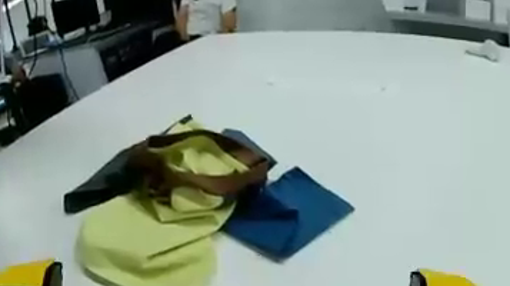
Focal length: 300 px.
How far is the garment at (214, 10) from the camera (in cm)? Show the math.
Actual span ≈ 33.4 cm
Opposite edges: (189, 13), (235, 9)
Span in the image = sqrt((235 - 189)^2 + (13 - 9)^2) = 46 px
Depth = focal length * actual span / span in the image = 300 * 33.4 / 46 = 217.8 cm
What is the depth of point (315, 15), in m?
2.52
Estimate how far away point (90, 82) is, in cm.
219.8
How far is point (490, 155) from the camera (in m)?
0.29
